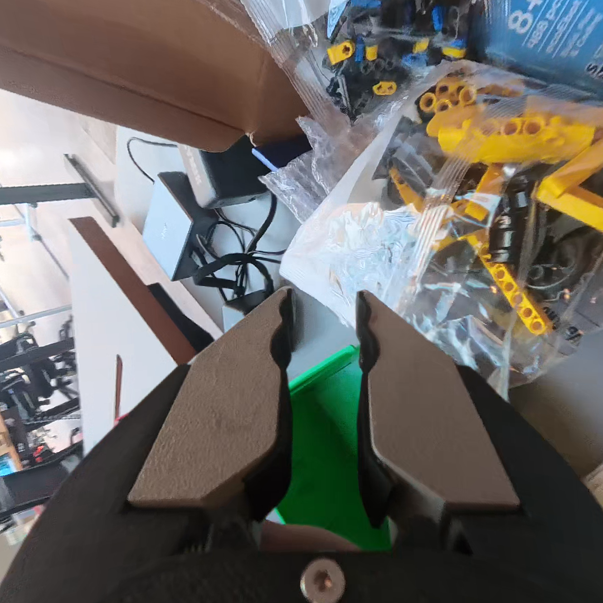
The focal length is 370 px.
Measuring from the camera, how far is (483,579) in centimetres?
4.6

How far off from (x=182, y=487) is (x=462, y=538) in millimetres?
49

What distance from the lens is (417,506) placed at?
0.061 m

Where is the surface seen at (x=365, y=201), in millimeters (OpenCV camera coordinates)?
(33, -48, 183)

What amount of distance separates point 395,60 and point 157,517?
0.850ft

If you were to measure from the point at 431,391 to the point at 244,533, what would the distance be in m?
0.051

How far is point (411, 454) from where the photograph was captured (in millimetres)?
68

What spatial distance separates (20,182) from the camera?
3.183 metres

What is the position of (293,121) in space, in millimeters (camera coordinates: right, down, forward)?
(-4, -136, 293)

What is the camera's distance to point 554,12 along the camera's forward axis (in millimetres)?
186

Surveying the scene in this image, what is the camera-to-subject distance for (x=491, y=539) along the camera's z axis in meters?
0.054

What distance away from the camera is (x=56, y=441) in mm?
3837

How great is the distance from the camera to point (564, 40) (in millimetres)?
186

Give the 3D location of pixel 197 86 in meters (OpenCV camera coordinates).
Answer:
(-0.069, -0.144, 0.267)

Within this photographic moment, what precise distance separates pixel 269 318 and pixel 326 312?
0.256 metres

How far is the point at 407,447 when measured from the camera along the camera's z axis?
2.74 inches
